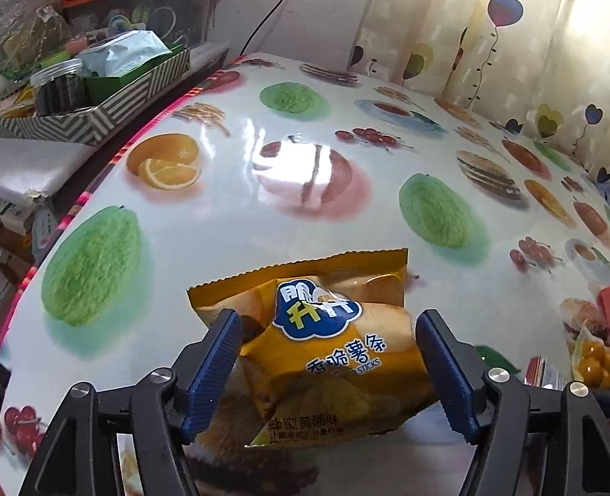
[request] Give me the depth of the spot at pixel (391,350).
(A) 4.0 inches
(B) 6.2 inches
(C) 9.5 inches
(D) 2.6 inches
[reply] (A) 4.0 inches
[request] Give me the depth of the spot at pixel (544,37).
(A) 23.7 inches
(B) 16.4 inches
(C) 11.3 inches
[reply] (C) 11.3 inches
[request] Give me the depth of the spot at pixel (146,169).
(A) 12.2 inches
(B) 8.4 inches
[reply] (B) 8.4 inches
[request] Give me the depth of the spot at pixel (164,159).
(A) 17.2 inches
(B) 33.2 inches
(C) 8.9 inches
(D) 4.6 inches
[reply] (C) 8.9 inches
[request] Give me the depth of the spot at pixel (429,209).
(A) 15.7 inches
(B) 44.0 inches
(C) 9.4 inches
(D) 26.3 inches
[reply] (C) 9.4 inches
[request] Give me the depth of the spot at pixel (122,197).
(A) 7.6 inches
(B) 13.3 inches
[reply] (A) 7.6 inches
